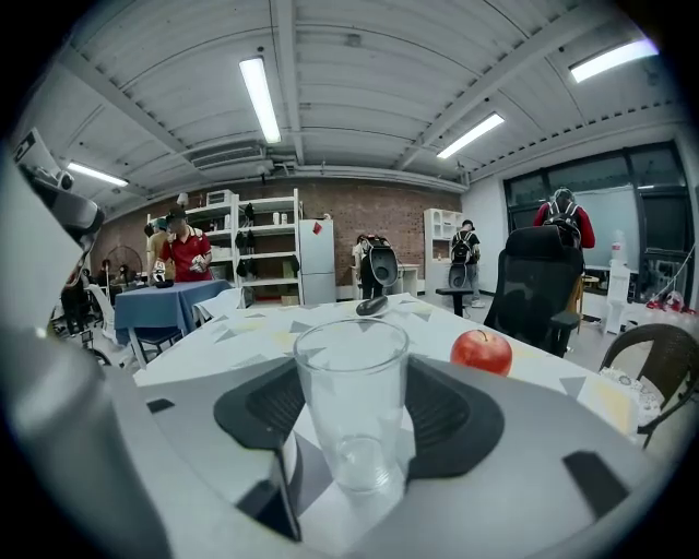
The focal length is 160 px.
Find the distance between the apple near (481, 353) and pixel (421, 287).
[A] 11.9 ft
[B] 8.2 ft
[A] 11.9 ft
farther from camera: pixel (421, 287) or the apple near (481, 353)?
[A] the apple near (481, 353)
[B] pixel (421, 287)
[B] pixel (421, 287)
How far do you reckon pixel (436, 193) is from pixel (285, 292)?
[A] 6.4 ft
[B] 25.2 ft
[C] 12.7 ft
[C] 12.7 ft
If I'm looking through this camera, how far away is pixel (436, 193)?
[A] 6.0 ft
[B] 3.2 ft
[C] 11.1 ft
[C] 11.1 ft
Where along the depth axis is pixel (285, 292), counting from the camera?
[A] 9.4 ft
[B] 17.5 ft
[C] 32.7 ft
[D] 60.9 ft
[A] 9.4 ft
